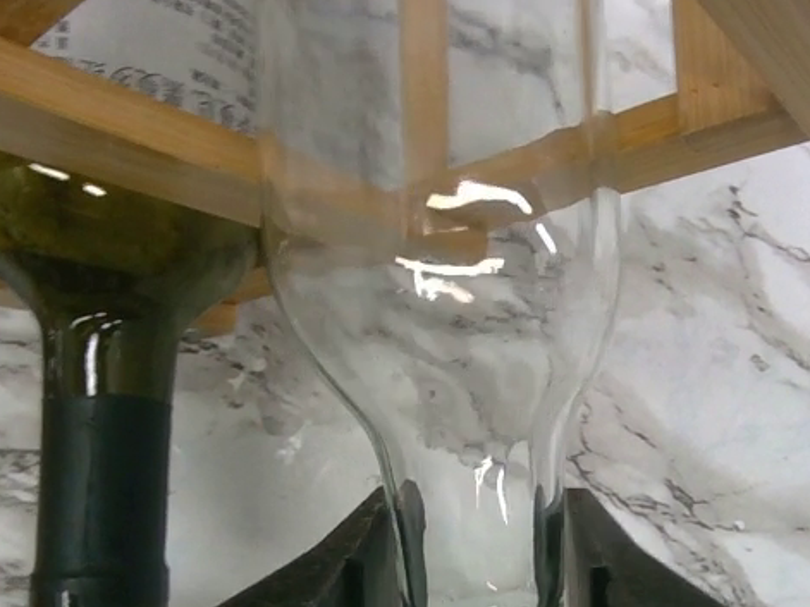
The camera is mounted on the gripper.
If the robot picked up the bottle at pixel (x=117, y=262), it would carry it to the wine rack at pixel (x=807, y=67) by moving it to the right in the frame.
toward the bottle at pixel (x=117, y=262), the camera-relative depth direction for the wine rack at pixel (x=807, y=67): farther
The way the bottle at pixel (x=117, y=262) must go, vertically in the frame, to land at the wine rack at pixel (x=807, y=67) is up.
